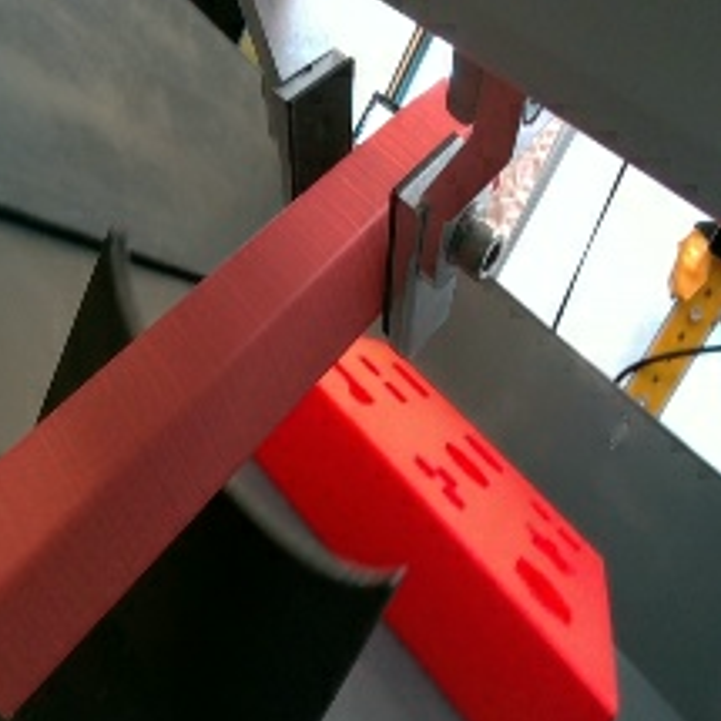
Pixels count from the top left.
the spot at pixel column 675, row 306 rearward offset from the spot at pixel column 330, row 92	40 centimeters
measured depth of the spot at pixel column 410, row 145	14 centimeters
proximity winner the spot at pixel column 410, row 333 vs the spot at pixel column 692, row 665	The spot at pixel column 410, row 333
depth at the spot at pixel column 38, row 226	32 centimeters
the spot at pixel column 330, row 588 observed depth	12 centimeters
distance from the spot at pixel column 410, row 145 to the spot at pixel column 675, row 306	51 centimeters
